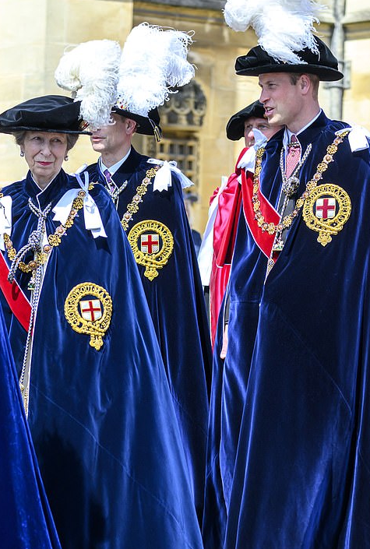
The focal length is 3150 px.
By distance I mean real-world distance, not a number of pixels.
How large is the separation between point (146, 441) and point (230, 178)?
15.8ft

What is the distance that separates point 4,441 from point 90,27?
57.8 feet

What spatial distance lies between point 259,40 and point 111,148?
2.57m

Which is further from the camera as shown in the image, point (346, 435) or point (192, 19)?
point (192, 19)

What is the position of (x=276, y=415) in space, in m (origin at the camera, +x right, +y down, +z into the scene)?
(0.37, 0.57, 12.83)

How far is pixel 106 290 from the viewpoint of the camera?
1199 centimetres

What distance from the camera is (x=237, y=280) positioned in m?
13.6

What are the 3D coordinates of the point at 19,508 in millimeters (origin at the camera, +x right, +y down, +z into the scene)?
(-537, 760, 10244)

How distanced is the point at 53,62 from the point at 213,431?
1368 centimetres

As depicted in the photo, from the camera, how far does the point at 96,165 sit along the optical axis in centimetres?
1503

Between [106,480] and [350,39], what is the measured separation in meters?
23.2

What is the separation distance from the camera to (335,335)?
12.9 metres

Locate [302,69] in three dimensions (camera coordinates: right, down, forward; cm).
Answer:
(49, -85, 1314)

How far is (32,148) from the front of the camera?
12690mm

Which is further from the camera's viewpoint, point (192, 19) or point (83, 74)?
point (192, 19)

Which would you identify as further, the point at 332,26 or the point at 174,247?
the point at 332,26

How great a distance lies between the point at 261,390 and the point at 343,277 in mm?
575

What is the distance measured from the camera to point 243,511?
12705 mm

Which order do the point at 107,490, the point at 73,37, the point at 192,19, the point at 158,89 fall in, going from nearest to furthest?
1. the point at 107,490
2. the point at 158,89
3. the point at 73,37
4. the point at 192,19

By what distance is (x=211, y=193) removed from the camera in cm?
3238

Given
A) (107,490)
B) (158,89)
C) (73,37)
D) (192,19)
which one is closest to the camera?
(107,490)

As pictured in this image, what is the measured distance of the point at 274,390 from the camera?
12888 millimetres

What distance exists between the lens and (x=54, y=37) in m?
27.3
